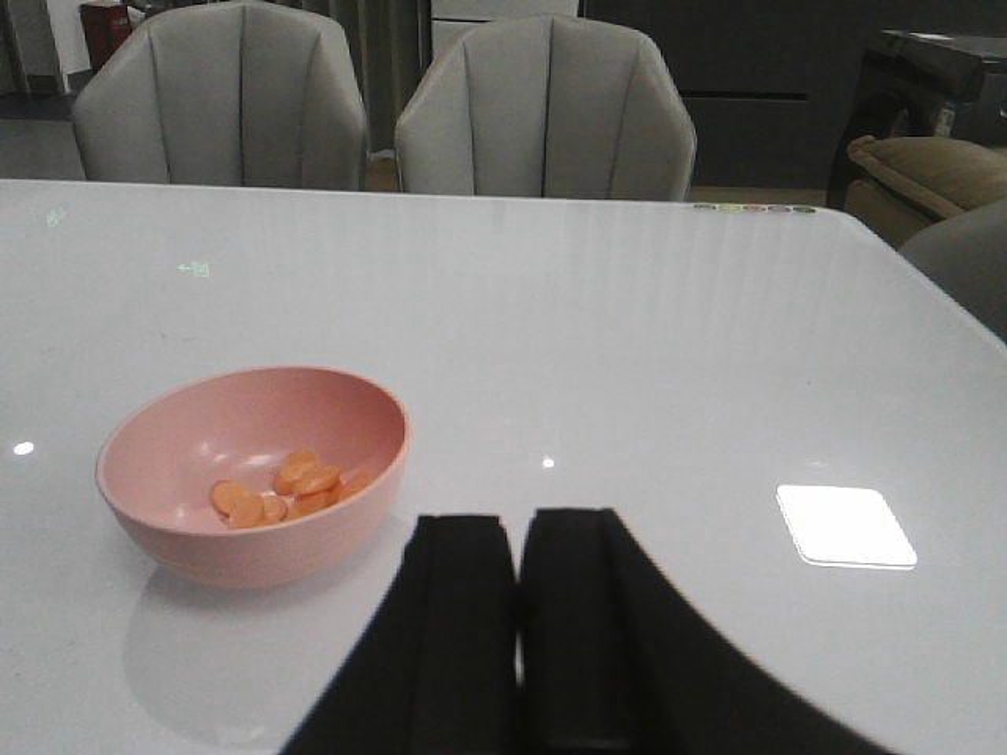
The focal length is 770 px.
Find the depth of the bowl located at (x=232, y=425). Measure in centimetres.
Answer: around 41cm
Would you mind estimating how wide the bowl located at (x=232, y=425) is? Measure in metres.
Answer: around 0.13m
